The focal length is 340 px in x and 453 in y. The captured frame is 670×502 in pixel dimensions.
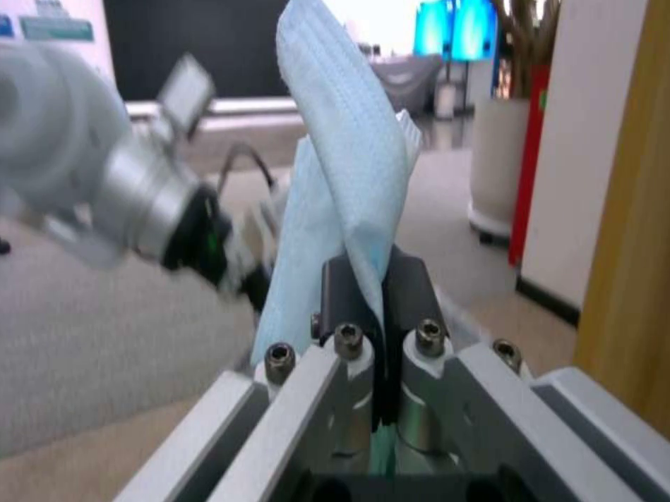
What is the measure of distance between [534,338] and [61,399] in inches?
46.97

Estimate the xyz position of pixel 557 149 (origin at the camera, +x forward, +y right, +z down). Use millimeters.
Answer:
(899, 587, -201)

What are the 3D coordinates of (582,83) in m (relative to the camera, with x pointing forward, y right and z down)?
(0.824, 0.600, -0.304)

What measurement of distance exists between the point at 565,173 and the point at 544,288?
25.2 cm

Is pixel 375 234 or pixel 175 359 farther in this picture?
pixel 175 359

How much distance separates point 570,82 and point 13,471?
1.379 metres

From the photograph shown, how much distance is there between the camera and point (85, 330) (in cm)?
105.9

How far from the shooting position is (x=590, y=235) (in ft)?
2.817

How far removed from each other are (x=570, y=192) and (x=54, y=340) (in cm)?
148.4

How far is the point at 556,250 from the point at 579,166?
0.179 metres

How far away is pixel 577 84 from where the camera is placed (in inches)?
32.84

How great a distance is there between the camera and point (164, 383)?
0.873 metres

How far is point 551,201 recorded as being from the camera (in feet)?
3.073

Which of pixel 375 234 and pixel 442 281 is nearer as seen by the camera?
pixel 375 234

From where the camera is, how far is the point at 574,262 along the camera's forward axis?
0.899 metres

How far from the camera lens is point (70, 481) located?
65.5 cm

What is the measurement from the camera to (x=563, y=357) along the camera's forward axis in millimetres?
839

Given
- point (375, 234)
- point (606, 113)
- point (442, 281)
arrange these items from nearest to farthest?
point (375, 234) < point (606, 113) < point (442, 281)

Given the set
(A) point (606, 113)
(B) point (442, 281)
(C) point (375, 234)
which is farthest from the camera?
(B) point (442, 281)

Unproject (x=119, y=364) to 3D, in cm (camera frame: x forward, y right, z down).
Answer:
(93.3, -58.3, 23.0)

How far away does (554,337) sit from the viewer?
0.903 m

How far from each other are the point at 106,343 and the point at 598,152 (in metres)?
1.366
